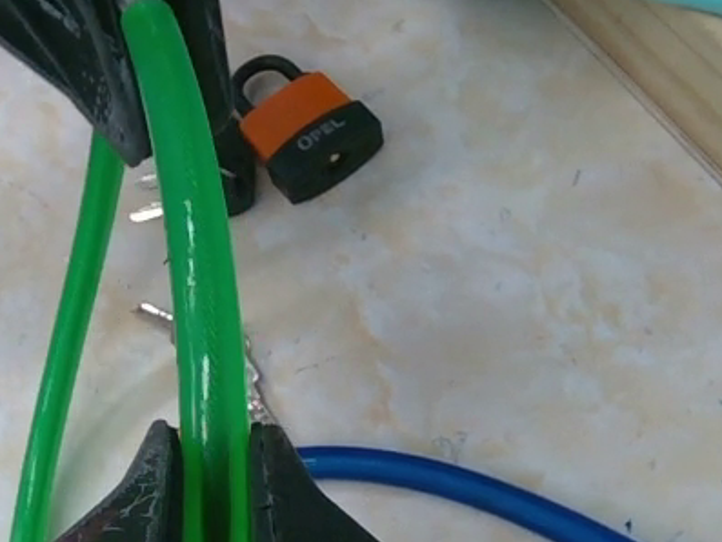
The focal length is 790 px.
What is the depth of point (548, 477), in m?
0.267
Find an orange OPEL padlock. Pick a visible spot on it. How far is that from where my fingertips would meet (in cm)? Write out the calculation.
Where the fingertips would meet: pixel (230, 441), depth ≈ 14.9 cm
Orange OPEL padlock: pixel (311, 131), depth ≈ 30.7 cm
Ahead = object depth - fingertip depth = 30.7 - 14.9 = 15.8 cm
Right of the fingertips ≈ 2.7 cm
Down from the fingertips ≈ -9.9 cm
Straight-line distance = √(ahead² + right² + down²) = √(15.8² + 2.7² + (-9.9)²) = 18.8 cm
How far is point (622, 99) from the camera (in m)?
0.313
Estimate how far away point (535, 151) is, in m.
0.313
